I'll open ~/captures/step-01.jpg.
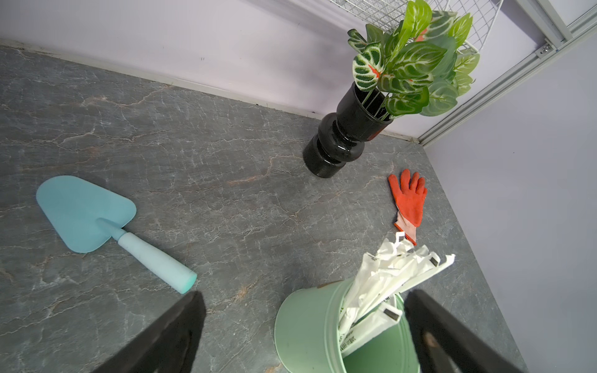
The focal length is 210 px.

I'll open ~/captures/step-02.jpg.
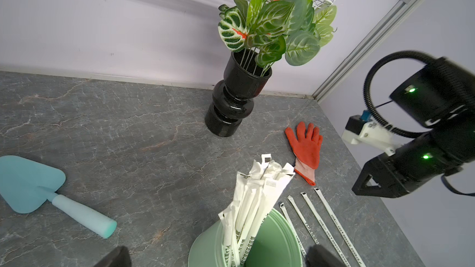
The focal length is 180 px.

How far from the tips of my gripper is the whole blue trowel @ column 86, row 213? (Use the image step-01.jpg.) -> Roughly 311mm.
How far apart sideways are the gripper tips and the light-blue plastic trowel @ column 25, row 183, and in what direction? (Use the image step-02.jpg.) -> It comes to 294mm left.
